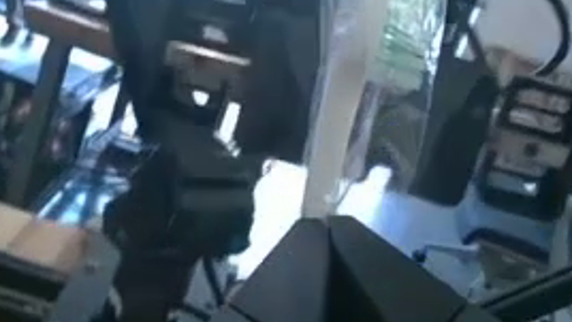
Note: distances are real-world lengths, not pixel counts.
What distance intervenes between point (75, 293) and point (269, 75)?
31.9cm

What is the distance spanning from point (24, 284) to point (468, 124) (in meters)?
0.393

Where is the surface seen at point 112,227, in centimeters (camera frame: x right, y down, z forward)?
(-12.5, 4.7, 49.5)

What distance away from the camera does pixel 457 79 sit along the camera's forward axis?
0.893 ft

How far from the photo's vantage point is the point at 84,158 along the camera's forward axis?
251.2cm

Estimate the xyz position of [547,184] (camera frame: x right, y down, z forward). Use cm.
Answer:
(11.1, 1.0, 29.7)

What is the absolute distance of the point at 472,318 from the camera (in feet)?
0.237

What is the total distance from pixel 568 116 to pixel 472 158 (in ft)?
0.142

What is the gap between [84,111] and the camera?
2479 millimetres

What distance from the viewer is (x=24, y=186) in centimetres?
187.4

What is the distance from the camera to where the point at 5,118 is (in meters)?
2.289

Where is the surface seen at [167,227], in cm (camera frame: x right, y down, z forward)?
(-8.1, 4.4, 46.9)

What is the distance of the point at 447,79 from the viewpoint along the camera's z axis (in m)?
0.269

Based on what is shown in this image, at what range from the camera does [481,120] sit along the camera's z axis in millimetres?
287

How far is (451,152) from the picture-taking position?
282 mm

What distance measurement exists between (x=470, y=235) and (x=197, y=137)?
1984mm
